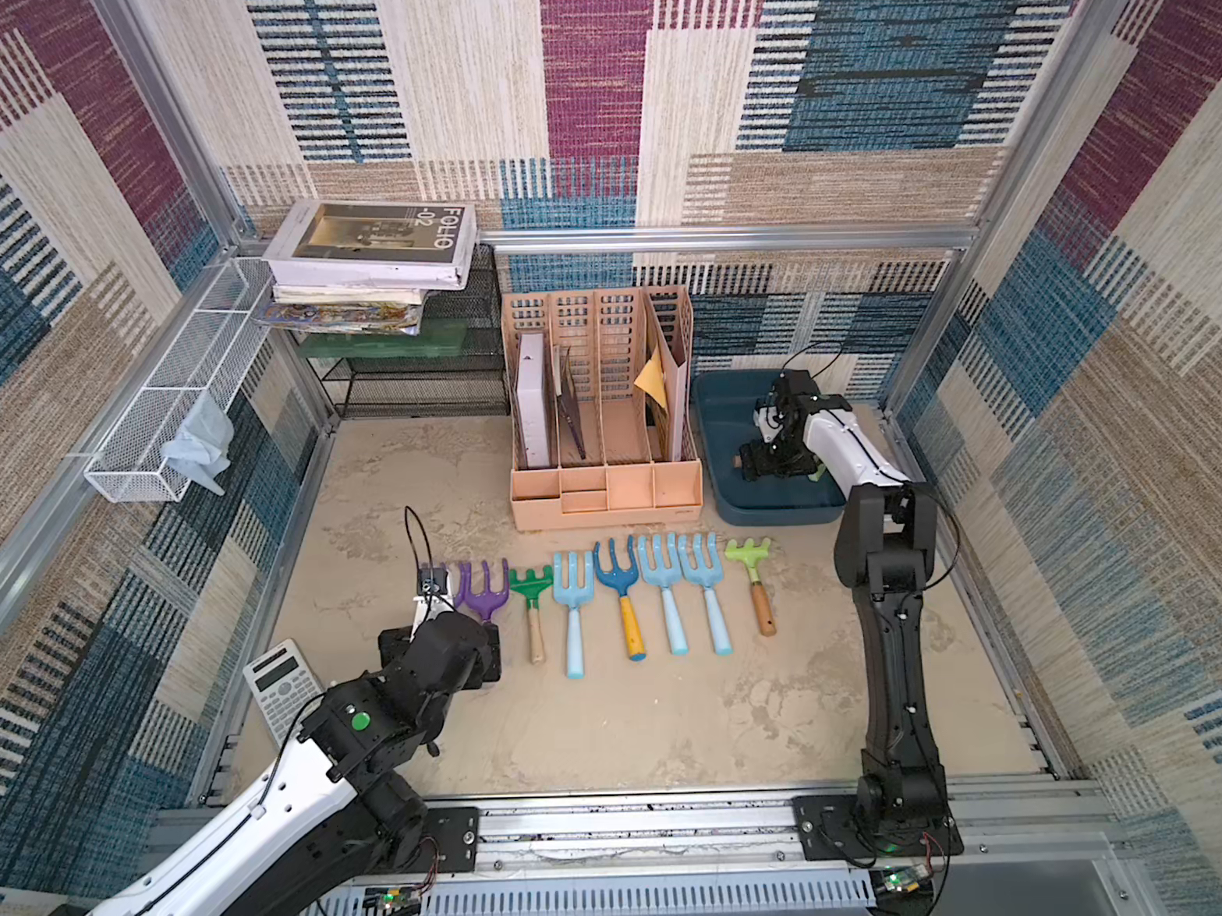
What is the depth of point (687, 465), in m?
1.038
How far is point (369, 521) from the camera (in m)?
1.072
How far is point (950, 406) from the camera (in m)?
1.088
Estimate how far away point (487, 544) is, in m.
1.037
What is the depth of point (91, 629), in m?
0.678
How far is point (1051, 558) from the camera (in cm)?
85.7
